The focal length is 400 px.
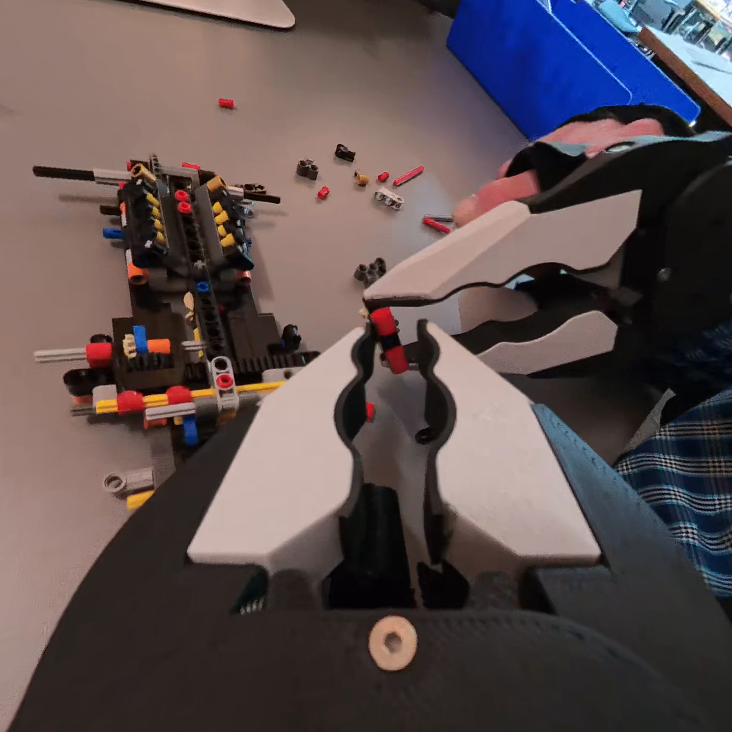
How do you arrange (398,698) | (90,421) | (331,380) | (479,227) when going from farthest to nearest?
(90,421), (479,227), (331,380), (398,698)

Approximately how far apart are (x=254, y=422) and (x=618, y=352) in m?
0.159

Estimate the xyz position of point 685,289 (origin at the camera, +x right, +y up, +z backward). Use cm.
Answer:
(12.9, 3.1, -15.0)

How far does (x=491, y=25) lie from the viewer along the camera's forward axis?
471 mm

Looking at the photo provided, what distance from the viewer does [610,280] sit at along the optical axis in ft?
0.531

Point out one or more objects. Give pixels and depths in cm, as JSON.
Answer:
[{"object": "small sub-assembly", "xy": [387, 339], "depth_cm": 14.5}, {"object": "tabletop", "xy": [0, 535], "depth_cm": 14.6}, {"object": "long lego chassis", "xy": [179, 284], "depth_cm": 20.7}]

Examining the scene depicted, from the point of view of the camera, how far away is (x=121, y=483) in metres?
0.156

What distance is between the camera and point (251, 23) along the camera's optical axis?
0.377m

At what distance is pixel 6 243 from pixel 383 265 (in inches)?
7.68

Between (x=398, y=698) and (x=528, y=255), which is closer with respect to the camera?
(x=398, y=698)

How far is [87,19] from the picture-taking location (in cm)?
29.6

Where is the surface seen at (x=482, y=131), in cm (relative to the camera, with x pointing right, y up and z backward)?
(13.7, 27.3, -45.0)

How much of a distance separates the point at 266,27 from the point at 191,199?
0.943ft

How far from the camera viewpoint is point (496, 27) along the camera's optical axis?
468mm

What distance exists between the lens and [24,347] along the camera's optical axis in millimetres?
179

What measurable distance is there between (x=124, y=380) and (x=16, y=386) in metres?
0.050

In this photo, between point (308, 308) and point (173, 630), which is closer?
point (173, 630)

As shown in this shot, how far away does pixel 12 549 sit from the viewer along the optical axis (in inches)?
5.74
